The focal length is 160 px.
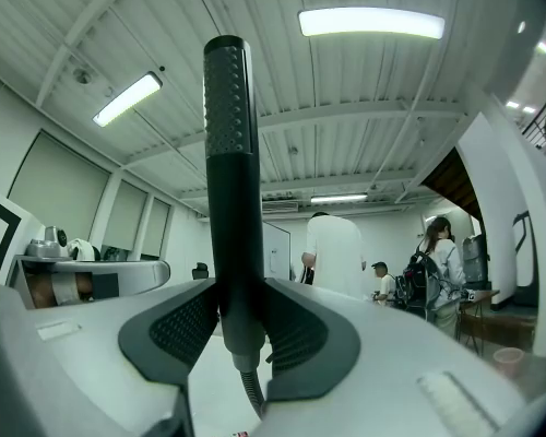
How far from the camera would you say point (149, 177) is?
283.8 cm

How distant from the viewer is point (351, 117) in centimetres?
157.8

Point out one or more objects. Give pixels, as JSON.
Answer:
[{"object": "ribbed hose", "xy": [249, 389]}]

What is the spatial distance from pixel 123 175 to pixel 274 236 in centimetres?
312.7

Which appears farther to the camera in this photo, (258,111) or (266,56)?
(258,111)

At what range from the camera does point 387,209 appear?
379.7 centimetres

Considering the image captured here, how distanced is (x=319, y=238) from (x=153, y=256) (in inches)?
157.71

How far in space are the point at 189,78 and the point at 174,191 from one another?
9.933ft

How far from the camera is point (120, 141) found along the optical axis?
1816mm

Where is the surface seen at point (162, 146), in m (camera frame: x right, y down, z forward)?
(-1.705, -1.102, 2.045)

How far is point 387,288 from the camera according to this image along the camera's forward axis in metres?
2.42

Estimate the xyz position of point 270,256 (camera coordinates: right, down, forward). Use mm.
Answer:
(-28, 452, 1980)

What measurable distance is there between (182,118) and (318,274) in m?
2.27

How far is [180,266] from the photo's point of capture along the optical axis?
397.3cm

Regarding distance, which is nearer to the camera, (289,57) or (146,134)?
(289,57)

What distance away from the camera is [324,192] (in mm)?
3839

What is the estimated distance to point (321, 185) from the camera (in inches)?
124.26

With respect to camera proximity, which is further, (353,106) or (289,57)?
(353,106)
